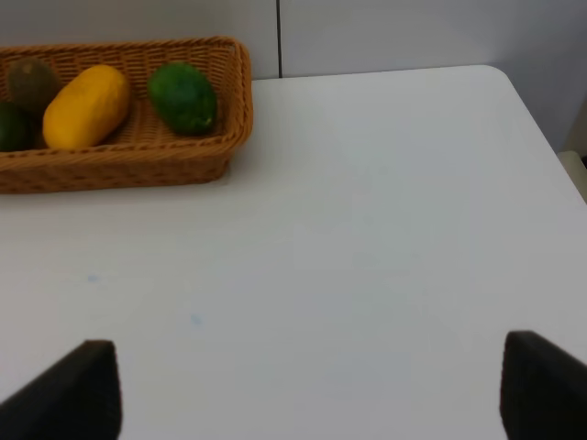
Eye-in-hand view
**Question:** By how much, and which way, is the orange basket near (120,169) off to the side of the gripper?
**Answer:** I'd say 162 millimeters left.

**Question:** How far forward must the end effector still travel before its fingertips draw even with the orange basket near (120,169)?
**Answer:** The orange basket near (120,169): 395 millimeters.

